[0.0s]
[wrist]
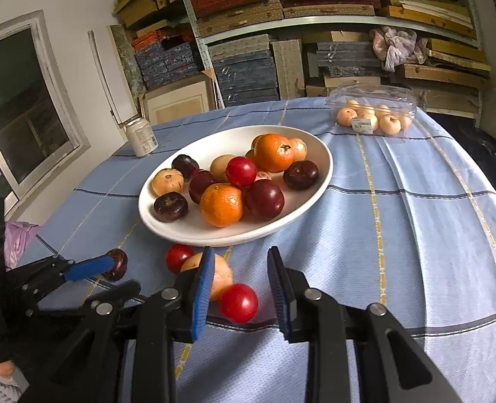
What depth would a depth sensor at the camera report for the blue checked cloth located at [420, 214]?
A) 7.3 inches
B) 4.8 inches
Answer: A
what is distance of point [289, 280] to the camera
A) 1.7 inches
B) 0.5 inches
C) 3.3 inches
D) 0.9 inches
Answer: C
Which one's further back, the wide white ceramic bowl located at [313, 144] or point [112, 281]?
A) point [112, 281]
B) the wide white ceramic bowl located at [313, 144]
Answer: B
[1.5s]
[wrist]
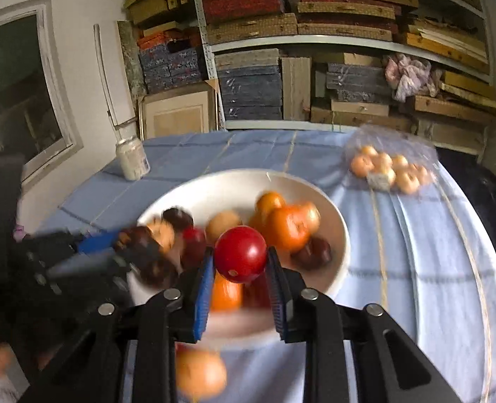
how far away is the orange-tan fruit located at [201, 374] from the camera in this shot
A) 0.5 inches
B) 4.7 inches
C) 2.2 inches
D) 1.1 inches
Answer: B
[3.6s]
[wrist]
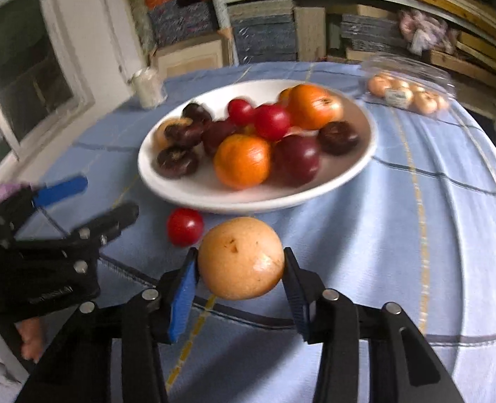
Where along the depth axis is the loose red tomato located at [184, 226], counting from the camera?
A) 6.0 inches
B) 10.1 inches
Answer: A
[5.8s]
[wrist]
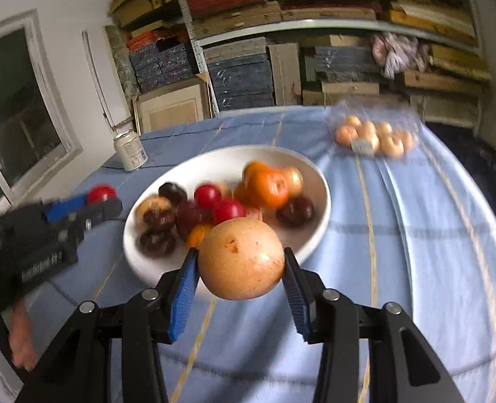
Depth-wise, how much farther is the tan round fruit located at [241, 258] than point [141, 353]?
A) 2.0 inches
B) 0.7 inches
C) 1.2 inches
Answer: A
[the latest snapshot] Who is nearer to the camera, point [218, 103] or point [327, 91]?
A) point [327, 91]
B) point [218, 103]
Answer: A
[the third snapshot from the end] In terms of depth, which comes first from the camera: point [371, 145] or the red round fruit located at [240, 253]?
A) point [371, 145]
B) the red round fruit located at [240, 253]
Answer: B
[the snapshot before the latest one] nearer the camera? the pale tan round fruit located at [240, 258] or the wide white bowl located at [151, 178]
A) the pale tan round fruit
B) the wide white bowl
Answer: A
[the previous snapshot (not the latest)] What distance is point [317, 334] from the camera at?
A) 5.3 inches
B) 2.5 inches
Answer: B
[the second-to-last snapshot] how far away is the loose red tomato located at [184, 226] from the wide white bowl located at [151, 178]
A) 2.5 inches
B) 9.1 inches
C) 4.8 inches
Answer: A
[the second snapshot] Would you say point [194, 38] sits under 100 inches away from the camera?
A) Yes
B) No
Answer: A
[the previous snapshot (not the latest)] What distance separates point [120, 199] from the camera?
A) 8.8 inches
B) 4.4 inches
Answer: A
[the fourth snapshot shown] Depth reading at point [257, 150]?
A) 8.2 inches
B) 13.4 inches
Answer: B
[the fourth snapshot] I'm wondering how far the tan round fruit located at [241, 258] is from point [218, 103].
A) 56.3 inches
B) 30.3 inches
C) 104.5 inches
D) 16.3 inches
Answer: A
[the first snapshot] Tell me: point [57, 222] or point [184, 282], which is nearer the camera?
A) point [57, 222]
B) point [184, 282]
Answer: B
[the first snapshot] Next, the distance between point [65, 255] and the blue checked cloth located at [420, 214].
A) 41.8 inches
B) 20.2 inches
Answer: B
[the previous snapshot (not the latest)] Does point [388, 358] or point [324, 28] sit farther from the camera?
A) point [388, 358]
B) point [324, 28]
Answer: B
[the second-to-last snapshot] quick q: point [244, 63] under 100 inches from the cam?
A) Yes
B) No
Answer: A
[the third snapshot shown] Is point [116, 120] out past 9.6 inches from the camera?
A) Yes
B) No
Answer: A
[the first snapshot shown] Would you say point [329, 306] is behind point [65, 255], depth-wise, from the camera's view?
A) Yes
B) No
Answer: B
